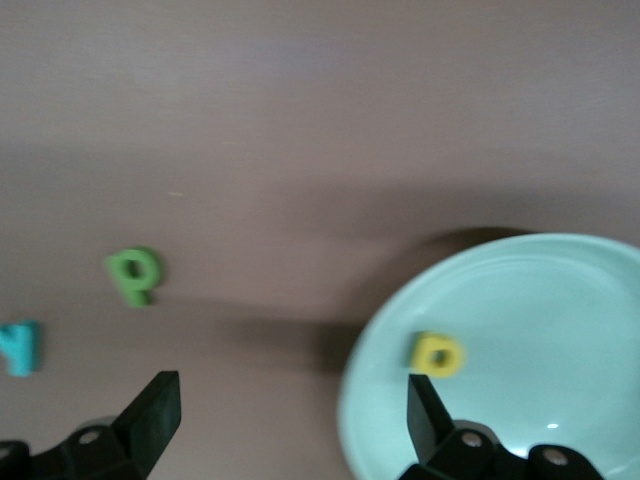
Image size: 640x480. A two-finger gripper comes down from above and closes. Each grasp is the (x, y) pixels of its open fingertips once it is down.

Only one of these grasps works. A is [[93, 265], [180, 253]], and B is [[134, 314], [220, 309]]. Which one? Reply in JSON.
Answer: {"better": "A", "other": "slips"}

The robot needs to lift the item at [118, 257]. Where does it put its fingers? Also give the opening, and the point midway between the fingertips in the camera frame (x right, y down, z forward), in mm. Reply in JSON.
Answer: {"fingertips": [[86, 272], [192, 263]], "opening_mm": 61, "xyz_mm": [-102, 15, 214]}

